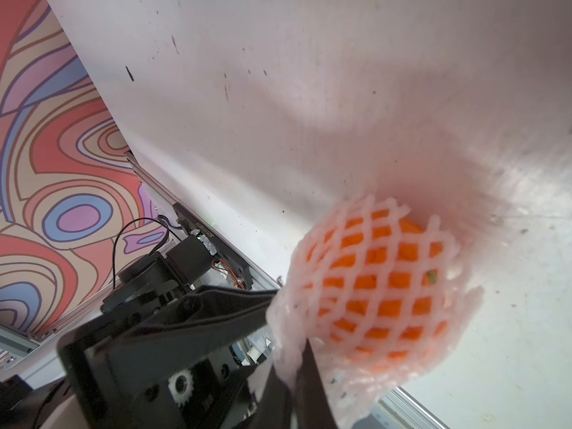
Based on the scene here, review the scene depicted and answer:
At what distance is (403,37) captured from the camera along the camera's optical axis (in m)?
0.079

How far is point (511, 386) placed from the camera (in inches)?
5.00

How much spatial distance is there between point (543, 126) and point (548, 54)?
1.8 centimetres

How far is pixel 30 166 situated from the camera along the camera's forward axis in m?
0.459

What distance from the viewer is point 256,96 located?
0.482 ft

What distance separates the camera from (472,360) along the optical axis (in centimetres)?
13.8

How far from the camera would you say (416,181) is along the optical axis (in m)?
0.104

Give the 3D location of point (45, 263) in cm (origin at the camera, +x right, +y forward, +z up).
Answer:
(-51.3, 53.8, -9.7)

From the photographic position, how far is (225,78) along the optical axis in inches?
6.28

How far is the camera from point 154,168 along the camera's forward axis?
439mm

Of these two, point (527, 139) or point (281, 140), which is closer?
point (527, 139)

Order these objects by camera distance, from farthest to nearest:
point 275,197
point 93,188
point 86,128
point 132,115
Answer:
1. point 93,188
2. point 86,128
3. point 132,115
4. point 275,197

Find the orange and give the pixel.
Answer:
[369,282]

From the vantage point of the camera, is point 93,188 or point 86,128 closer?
point 86,128

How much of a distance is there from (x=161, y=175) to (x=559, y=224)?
472mm

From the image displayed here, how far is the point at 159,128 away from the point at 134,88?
46mm

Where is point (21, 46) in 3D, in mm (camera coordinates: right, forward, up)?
(-411, 393, 245)

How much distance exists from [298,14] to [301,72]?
0.82 inches
